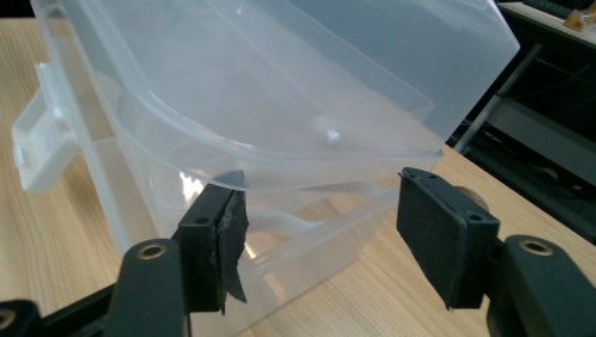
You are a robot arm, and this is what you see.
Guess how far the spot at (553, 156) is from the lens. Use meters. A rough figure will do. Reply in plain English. Roughly 1.3 m.
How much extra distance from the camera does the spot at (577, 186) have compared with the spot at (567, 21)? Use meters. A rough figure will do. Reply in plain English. By about 0.6 m.
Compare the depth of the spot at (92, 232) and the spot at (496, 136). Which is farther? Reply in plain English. The spot at (496, 136) is further away.
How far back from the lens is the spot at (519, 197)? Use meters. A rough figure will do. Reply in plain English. Estimated at 0.4 m.
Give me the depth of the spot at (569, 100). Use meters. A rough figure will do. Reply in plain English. Around 1.4 m.
